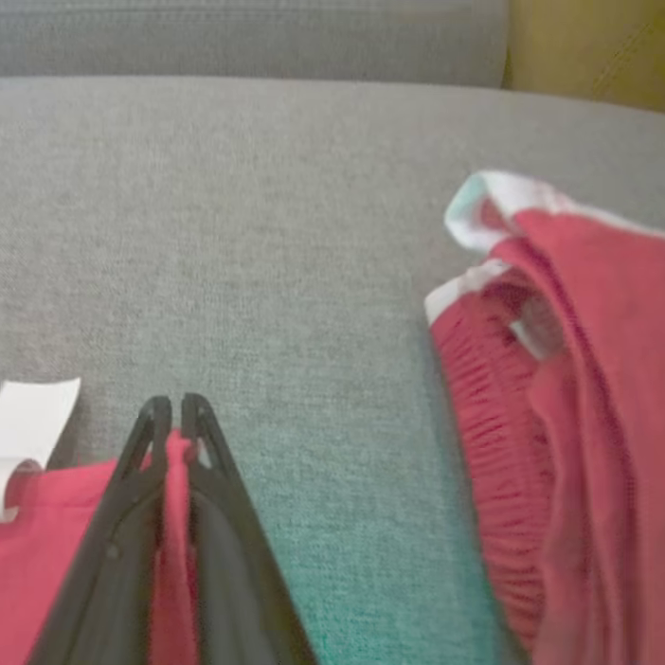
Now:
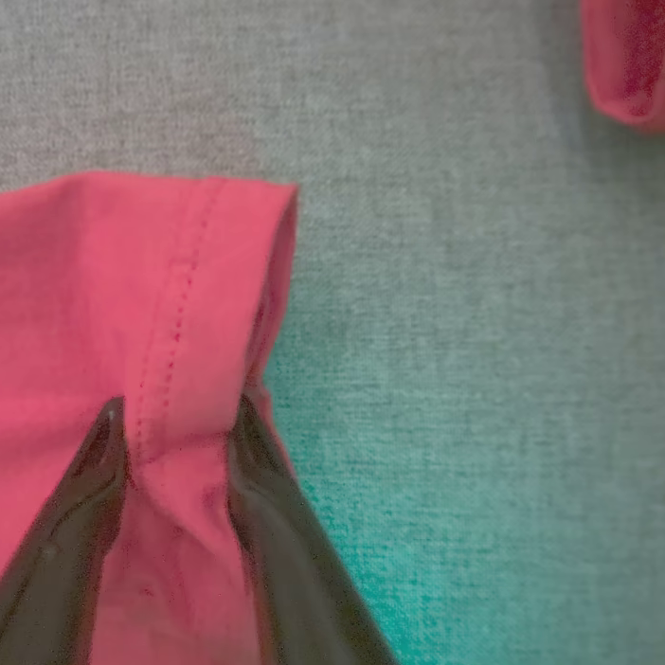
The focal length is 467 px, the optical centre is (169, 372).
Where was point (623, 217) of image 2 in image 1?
out of view
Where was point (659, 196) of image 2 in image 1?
out of view
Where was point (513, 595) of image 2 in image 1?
out of view
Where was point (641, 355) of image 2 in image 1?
out of view
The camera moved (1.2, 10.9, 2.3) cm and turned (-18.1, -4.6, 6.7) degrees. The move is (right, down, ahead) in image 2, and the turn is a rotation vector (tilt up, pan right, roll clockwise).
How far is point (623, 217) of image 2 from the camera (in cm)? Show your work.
In image 1: out of view, so can't triangulate
Estimated depth ~ 9.0 cm
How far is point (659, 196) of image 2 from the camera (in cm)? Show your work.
In image 1: out of view, so can't triangulate
Estimated depth ~ 9.0 cm
